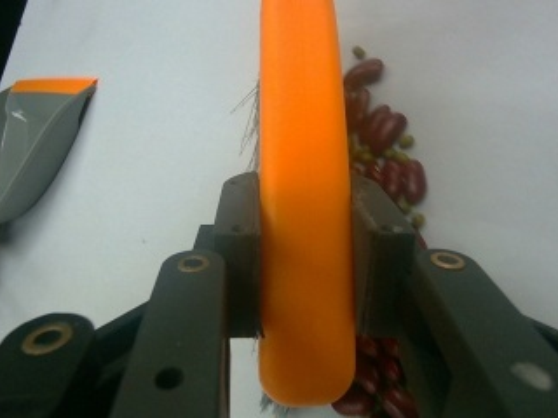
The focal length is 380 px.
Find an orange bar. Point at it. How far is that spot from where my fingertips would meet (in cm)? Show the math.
Where the fingertips would meet: at (299, 230), depth: about 11.2 cm
Orange bar: at (307, 303), depth: about 8.7 cm
Forward = object depth - fingertip depth = 8.7 - 11.2 = -2.5 cm
Right of the fingertips: about 0.0 cm
Down from the fingertips: about 1.5 cm
Total distance = sqrt(forward^2 + right^2 + down^2) = sqrt((-2.5)^2 + 0.0^2 + 1.5^2) = 2.9 cm
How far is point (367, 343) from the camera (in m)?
0.111
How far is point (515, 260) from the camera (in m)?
0.107
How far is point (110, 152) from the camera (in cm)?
25.7
